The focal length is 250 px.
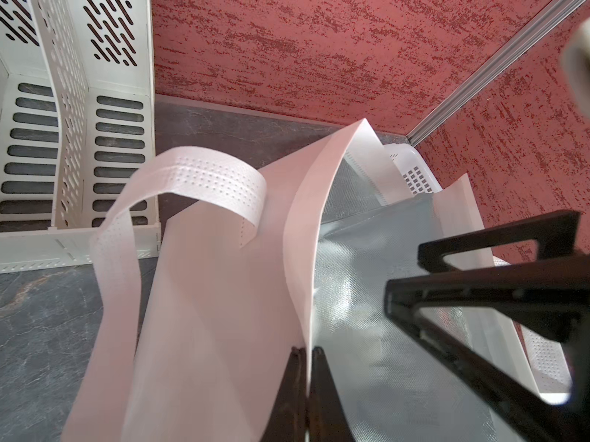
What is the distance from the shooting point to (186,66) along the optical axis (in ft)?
1.394

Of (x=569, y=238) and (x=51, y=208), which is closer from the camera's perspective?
(x=569, y=238)

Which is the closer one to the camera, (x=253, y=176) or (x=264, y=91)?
(x=253, y=176)

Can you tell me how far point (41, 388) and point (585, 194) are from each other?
2.907 ft

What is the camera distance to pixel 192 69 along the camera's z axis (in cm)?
43.3

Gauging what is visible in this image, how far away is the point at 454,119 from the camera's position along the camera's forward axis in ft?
2.241

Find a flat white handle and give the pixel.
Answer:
(201,179)

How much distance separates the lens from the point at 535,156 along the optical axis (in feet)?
1.767

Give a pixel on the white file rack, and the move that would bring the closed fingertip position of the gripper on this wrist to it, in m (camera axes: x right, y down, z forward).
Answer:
(71, 153), offset (-0.253, -0.121, 0.193)

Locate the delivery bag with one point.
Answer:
(224,306)

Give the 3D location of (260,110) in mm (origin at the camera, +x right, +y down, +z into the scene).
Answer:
(-74, -229, 550)

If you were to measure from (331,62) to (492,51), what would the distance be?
41.0 cm

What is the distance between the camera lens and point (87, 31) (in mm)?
321

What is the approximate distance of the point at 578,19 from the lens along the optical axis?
0.463 metres

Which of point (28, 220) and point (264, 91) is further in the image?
point (264, 91)

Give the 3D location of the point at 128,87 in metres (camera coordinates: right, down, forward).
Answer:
(-0.254, -0.192, 0.393)

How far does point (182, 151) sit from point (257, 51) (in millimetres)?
408

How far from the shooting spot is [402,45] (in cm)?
48.8

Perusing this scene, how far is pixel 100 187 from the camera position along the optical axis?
339mm

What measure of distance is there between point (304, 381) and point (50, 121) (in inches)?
17.82
